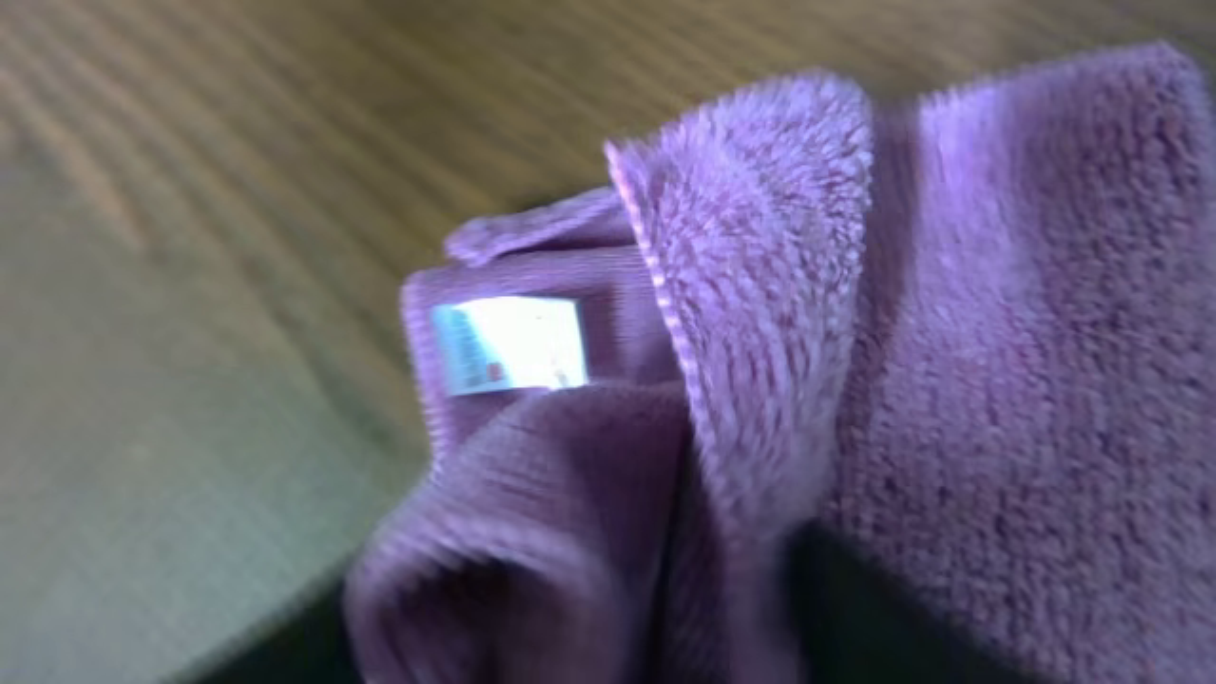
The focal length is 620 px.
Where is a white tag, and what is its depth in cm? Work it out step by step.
Location: (508, 335)
Endpoints: (441, 348), (580, 339)
Size in pixels = √((580 − 441)² + (348 − 339)²) = 139 px
Physical size ≈ 3.1 cm
Depth = focal length × physical size / size in pixels = 620 × 3.1 / 139 = 13.8 cm
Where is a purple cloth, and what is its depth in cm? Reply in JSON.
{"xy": [893, 291], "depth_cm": 12.3}
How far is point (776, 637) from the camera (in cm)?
9.9
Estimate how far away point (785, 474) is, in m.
0.102
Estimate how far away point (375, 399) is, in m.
0.157
